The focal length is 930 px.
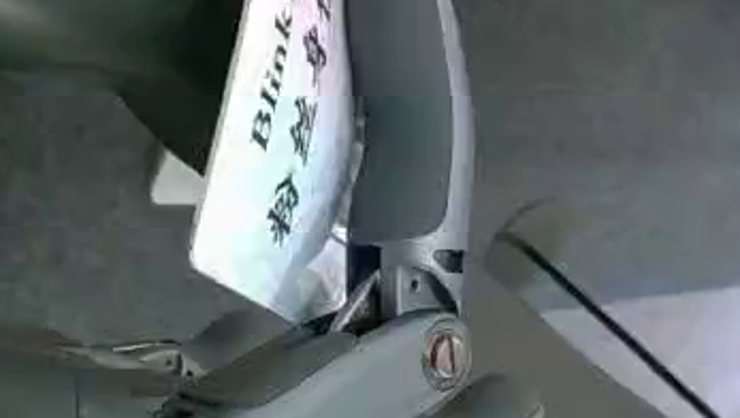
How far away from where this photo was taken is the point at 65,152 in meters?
1.399

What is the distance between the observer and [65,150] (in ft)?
4.579

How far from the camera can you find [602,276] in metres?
2.754

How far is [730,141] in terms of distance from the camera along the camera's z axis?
275.5 centimetres

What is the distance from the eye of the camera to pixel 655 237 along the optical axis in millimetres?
2814

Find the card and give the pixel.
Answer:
[297, 79]

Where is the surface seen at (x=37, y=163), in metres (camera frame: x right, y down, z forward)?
(-0.502, -0.070, 1.377)

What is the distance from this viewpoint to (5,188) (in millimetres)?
1368

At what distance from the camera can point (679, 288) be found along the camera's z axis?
312.6 centimetres

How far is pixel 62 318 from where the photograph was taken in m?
1.593
